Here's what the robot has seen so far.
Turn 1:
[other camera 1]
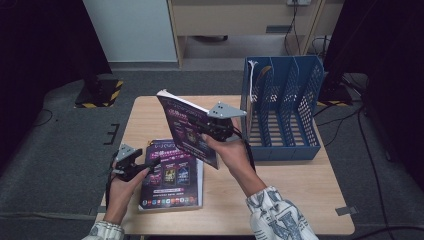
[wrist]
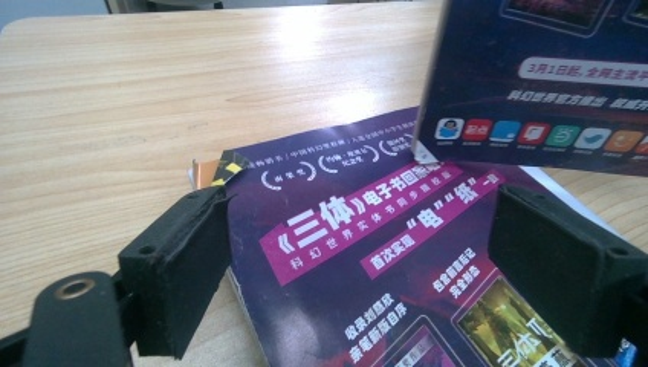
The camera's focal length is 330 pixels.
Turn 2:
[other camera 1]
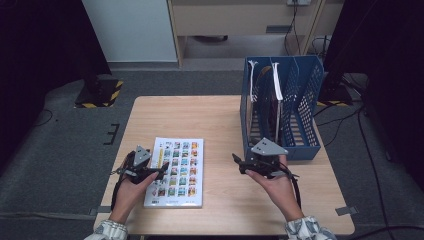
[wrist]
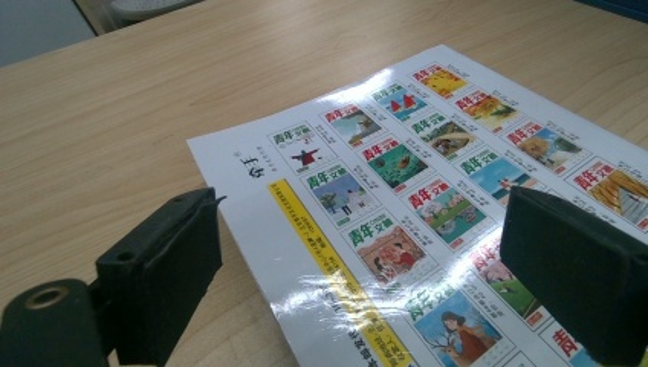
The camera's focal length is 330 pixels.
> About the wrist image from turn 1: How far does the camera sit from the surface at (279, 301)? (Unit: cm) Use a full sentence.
By my estimate, the surface at (279, 301) is 13.0 cm from the camera.
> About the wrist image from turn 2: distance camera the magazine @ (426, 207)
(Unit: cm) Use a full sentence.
The magazine @ (426, 207) has a depth from the camera of 15.1 cm.
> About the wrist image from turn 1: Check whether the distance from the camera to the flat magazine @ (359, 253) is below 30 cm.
yes
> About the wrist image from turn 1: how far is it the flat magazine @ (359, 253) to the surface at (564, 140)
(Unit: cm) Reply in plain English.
Straight-line distance, the flat magazine @ (359, 253) to the surface at (564, 140): 13.1 cm.
